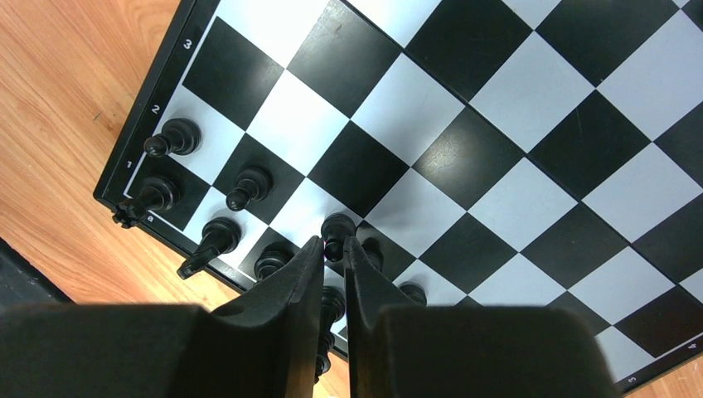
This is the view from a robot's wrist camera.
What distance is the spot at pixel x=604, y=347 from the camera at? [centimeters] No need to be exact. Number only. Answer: 17
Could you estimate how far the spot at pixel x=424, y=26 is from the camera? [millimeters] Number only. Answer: 126
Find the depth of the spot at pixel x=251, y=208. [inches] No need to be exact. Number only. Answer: 6
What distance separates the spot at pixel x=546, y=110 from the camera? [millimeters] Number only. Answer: 132
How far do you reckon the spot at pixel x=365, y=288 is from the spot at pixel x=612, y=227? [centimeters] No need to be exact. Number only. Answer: 12
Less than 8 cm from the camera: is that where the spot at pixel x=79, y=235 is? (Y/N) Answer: N
